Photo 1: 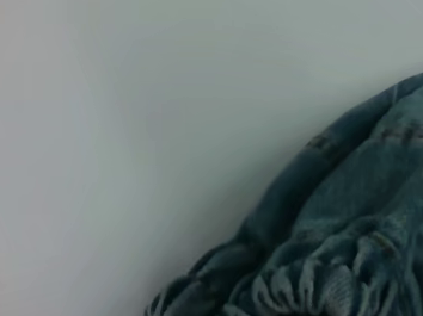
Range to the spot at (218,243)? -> It's 10.1 inches away.
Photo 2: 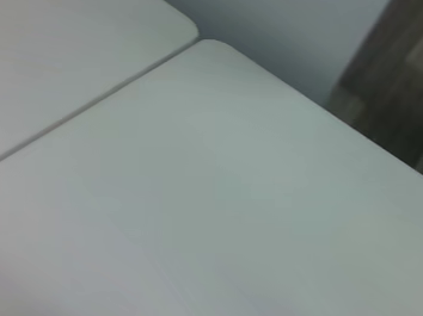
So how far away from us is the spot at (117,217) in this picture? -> The depth is 21.1 inches.
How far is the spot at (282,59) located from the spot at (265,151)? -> Around 7.6 inches, point to point.
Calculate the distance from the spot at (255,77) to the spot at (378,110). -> I get 62.5 inches.
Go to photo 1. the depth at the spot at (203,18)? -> 12.8 inches.
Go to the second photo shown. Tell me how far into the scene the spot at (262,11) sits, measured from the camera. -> About 31.7 inches.
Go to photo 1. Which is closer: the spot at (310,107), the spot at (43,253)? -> That's the spot at (43,253).
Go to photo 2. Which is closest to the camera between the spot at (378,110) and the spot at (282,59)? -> It looks like the spot at (282,59) is nearer.
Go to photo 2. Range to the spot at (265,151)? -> It's 26.1 inches away.
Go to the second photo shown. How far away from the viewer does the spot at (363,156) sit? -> Somewhere near 28.4 inches.
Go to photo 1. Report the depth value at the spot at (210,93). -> It's roughly 11.7 inches from the lens.
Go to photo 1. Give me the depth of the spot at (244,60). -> Depth: 12.3 inches.
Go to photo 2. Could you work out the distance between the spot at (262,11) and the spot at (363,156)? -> About 8.1 inches, straight-line.
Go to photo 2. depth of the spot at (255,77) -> It's about 29.5 inches away.
